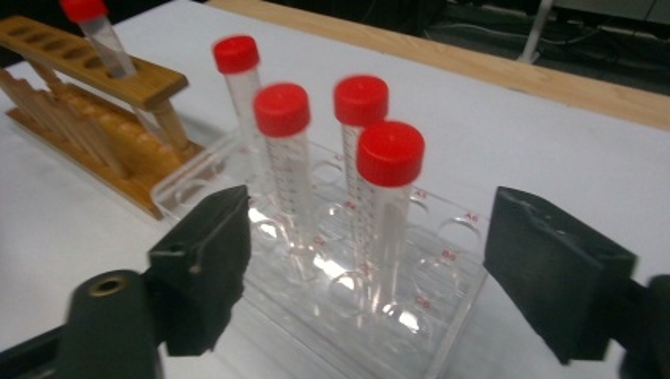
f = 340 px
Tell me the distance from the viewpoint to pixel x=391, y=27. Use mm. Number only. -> 1522
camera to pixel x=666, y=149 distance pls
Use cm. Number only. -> 26.9
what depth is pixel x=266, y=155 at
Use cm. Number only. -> 19.1
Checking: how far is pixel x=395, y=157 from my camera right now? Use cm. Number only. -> 9.9
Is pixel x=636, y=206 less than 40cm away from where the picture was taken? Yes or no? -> Yes
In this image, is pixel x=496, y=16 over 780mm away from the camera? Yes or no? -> Yes
